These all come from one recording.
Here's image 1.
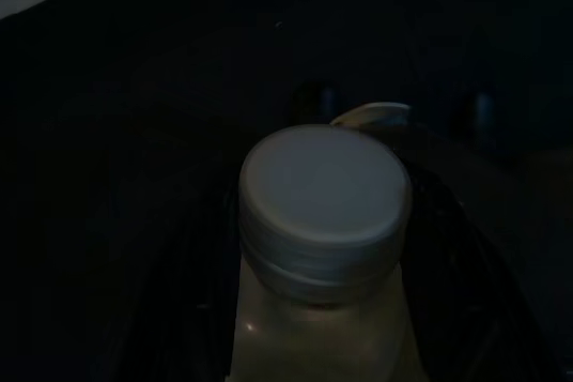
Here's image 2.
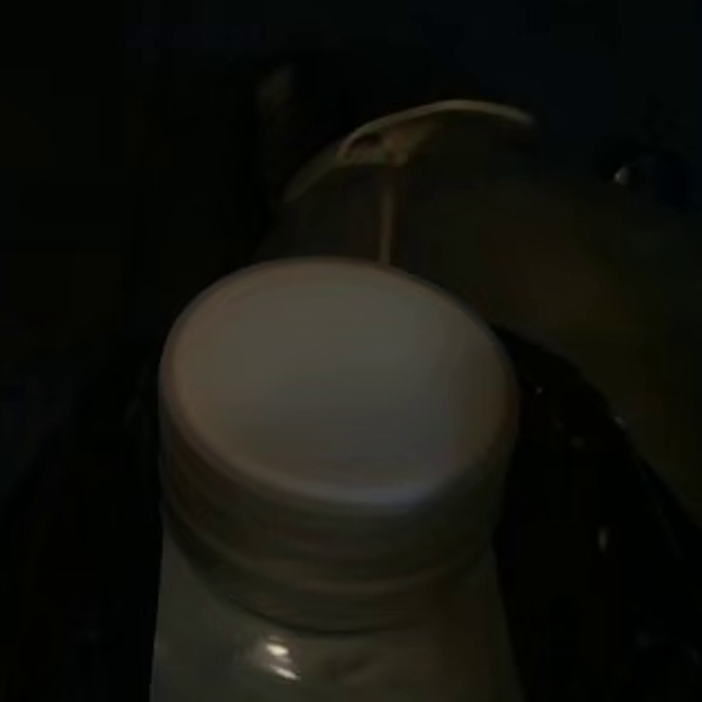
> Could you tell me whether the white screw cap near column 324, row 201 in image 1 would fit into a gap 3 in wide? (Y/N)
Y
